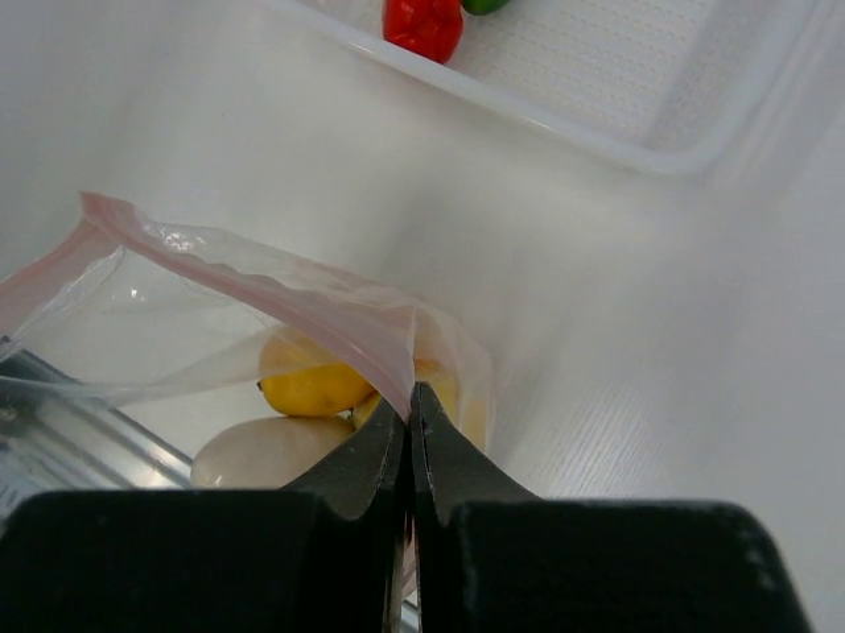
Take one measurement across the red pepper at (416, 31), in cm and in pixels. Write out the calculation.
Actual span ≈ 5.8 cm
Endpoints: (383, 31), (461, 31)
Span in pixels = 461 - 383 = 78 px
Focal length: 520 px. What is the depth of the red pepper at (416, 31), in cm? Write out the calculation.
Depth = focal length · actual span / span in pixels = 520 · 5.8 / 78 = 38.7 cm
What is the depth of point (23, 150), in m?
0.49
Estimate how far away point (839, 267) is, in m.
0.37
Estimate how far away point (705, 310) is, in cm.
38.3
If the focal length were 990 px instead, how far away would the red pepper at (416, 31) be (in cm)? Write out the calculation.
Depth = focal length · actual span / span in pixels = 990 · 5.8 / 78 = 73.6 cm
